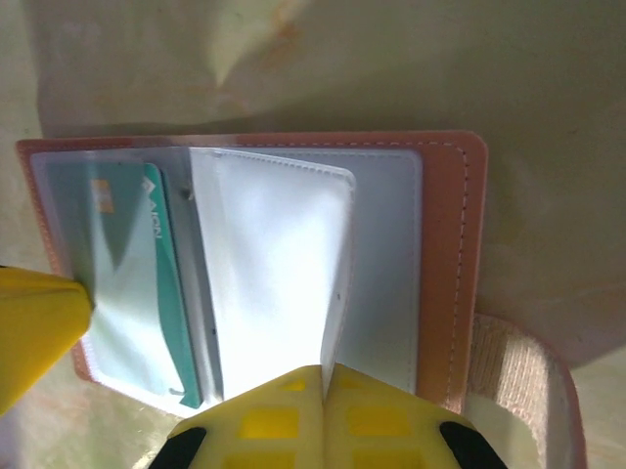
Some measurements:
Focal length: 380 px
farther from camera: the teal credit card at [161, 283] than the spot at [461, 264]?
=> Yep.
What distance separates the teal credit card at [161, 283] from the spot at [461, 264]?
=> Roughly 8.9 centimetres.
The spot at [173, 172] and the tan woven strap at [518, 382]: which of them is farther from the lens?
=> The spot at [173, 172].
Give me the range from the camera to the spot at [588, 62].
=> Roughly 6.6 centimetres.
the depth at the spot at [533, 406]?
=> Roughly 8.6 centimetres.
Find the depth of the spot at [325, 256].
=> Roughly 9.3 centimetres.
